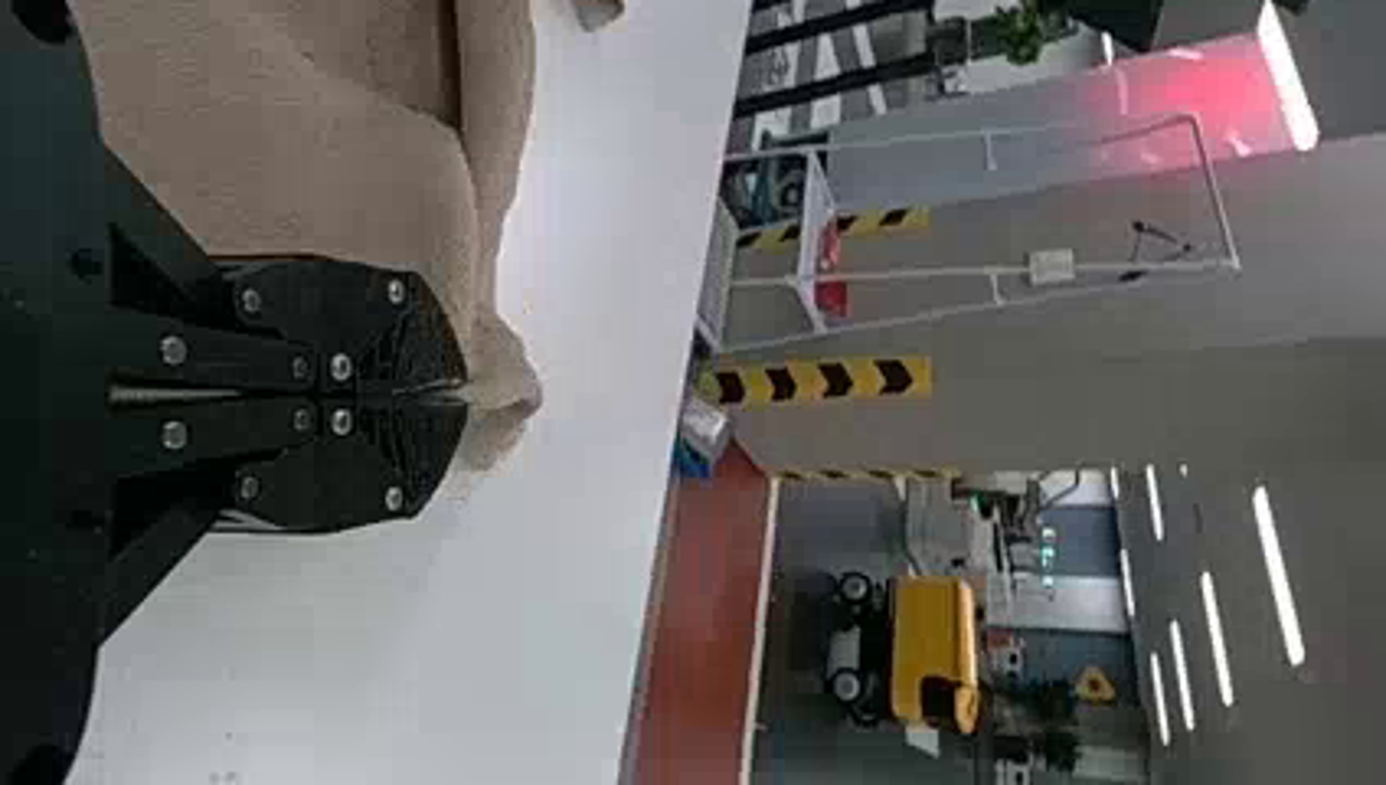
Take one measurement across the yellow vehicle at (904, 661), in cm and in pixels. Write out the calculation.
Real size ≈ 71.3 cm
Endpoints: (901, 720), (910, 579)
Size in the image = √((910 − 901)² + (720 − 579)²) = 141 px
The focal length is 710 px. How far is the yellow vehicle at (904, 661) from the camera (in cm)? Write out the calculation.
Distance = focal length × real size / size in the image = 710 × 71.3 / 141 = 359.0 cm
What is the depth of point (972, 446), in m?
2.578
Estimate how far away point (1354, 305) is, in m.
1.802
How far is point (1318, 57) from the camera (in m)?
4.470
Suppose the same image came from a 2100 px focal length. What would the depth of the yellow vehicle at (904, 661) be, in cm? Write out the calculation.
Distance = focal length × real size / size in the image = 2100 × 71.3 / 141 = 1061.9 cm
